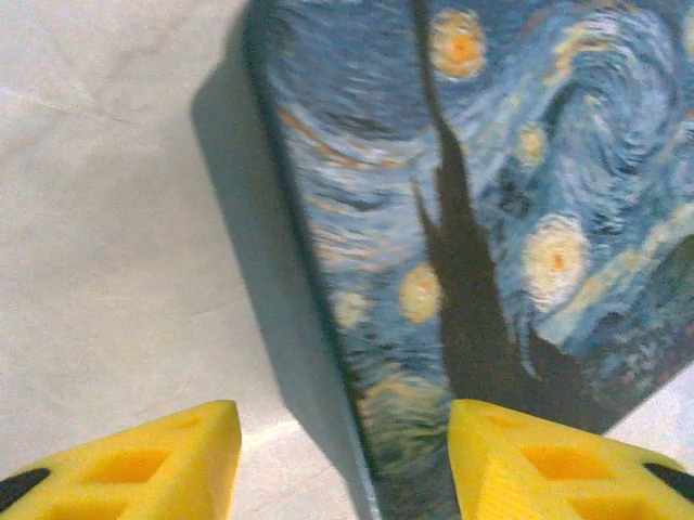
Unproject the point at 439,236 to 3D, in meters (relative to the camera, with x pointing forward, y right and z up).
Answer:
(0.083, 0.019, 0.005)

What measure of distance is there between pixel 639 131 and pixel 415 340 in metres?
0.080

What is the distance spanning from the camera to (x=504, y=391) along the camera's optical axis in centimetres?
9.8

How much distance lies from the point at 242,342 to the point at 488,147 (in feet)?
0.334

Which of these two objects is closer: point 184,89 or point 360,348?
point 360,348

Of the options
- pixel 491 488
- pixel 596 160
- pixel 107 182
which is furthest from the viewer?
pixel 107 182

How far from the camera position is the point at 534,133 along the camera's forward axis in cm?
9.0

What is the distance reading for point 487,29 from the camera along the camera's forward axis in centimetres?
7.9

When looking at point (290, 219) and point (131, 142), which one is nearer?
point (290, 219)

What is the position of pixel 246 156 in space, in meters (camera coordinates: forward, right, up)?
(0.137, -0.030, 0.034)

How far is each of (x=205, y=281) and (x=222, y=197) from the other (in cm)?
2.7

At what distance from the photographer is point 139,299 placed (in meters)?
0.129

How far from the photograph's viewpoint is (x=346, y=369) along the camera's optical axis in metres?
0.077

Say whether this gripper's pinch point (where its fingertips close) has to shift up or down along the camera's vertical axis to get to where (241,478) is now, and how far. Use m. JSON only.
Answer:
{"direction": "down", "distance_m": 0.044}

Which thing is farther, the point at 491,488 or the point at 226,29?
the point at 226,29

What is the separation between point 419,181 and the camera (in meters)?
0.079

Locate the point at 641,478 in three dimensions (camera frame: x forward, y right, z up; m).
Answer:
(0.060, 0.043, -0.031)

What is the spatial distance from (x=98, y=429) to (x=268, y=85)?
0.396 feet

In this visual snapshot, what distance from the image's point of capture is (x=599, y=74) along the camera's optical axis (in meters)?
0.095

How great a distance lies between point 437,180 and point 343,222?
0.022 metres

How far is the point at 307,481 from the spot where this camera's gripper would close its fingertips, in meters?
0.093

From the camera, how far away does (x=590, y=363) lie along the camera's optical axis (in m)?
0.112

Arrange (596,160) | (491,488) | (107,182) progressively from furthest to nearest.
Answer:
(107,182) > (596,160) > (491,488)

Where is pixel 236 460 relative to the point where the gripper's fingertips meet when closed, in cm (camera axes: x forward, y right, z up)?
(0.0, -2.4, -0.9)

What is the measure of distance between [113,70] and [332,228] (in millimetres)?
90

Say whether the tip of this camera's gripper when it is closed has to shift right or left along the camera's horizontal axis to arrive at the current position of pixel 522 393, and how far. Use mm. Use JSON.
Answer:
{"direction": "right", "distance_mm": 43}

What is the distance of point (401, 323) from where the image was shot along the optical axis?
8.1 centimetres
